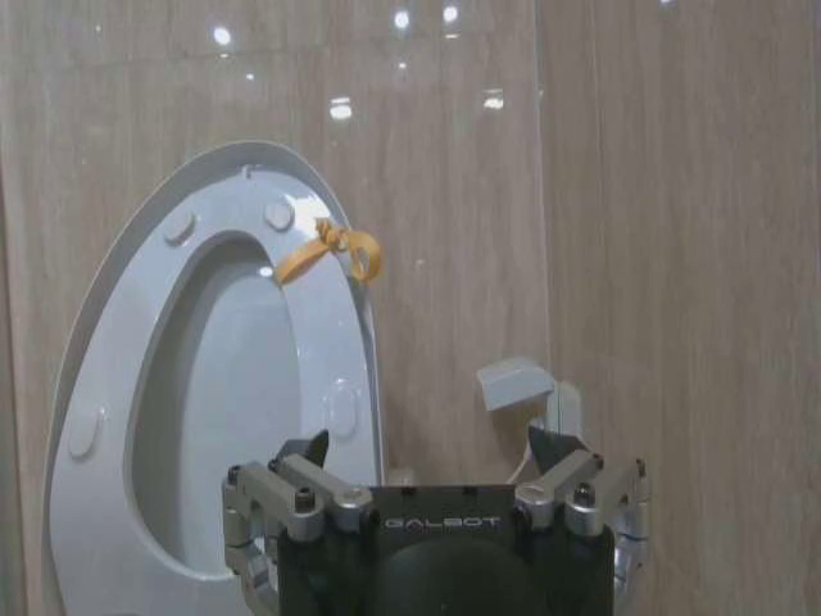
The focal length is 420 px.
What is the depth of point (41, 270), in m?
0.815
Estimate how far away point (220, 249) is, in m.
0.539
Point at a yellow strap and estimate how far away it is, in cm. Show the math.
Position in the image: (335, 238)
Opposite edges: (293, 252), (380, 249)
Size in pixels = sqrt((380 - 293)^2 + (252 - 249)^2) = 87 px
Real size: about 10.5 cm
Depth = focal length * real size / size in pixels = 420 * 10.5 / 87 = 50.7 cm
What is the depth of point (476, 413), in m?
0.766
